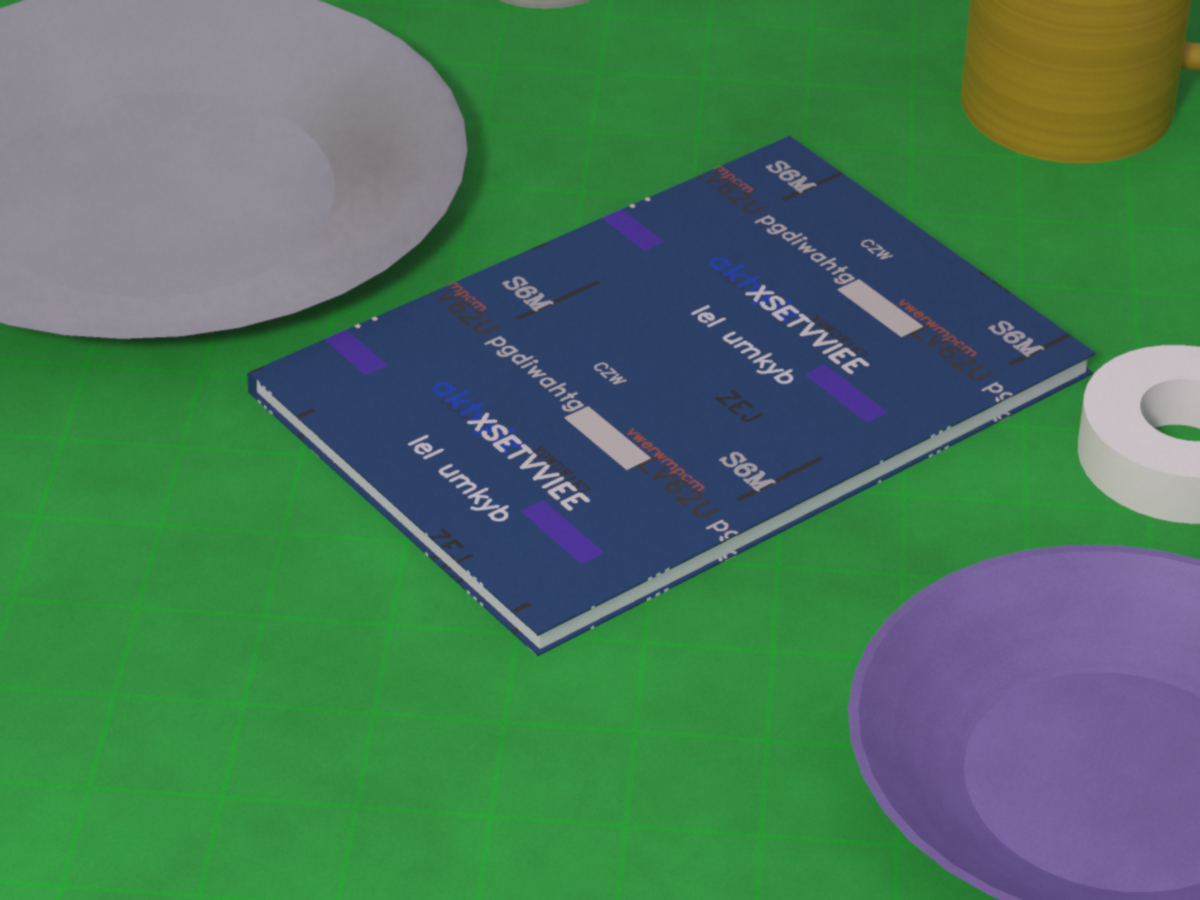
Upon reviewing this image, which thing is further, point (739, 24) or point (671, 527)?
point (739, 24)

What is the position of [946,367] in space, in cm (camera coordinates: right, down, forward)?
(11.4, -2.7, 114.8)

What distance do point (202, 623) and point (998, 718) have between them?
24.2 cm

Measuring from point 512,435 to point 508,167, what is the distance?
0.16 meters

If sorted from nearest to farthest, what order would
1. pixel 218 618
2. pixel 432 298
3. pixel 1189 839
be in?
pixel 1189 839
pixel 218 618
pixel 432 298

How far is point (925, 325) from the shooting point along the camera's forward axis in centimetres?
116.6

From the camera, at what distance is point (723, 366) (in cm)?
114.7

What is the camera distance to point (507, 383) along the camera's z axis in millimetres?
1137

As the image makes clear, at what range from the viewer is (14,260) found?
1.19 meters

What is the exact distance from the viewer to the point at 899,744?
3.286ft

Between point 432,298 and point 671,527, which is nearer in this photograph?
point 671,527

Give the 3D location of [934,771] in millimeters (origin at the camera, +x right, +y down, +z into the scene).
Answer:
(97, 93, 1003)

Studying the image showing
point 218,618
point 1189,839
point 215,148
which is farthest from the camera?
point 215,148

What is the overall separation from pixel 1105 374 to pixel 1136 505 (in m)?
0.05

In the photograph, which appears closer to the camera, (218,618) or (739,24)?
(218,618)

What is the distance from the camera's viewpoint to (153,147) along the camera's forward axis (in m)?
1.25

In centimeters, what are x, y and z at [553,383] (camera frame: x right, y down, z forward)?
(-1.5, -2.2, 113.8)

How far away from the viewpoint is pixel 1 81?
1264 mm

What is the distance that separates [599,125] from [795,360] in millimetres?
163

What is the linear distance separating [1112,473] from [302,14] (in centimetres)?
36.8

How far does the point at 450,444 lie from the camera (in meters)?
1.11

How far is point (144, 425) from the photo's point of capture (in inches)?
44.56

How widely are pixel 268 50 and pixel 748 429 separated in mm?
273
